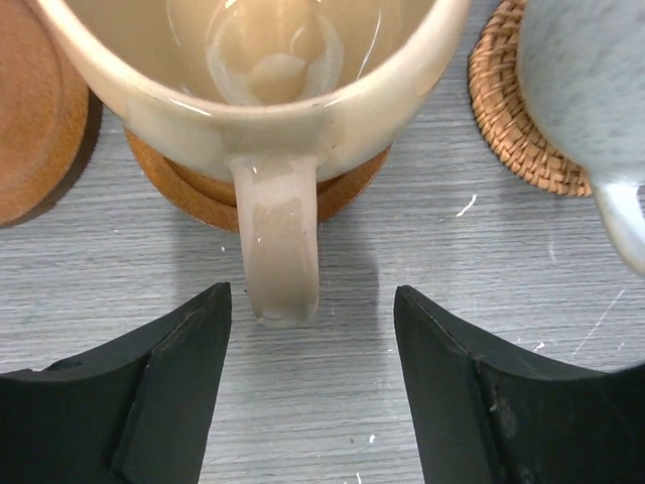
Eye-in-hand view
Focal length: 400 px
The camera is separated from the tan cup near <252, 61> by 157 mm.
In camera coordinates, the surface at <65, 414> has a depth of 53 mm.
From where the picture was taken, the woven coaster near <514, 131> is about 164 mm away.
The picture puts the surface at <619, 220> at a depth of 137 mm.
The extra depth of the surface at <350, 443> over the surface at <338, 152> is 90 mm.
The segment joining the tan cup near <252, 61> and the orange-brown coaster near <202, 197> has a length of 58 mm.
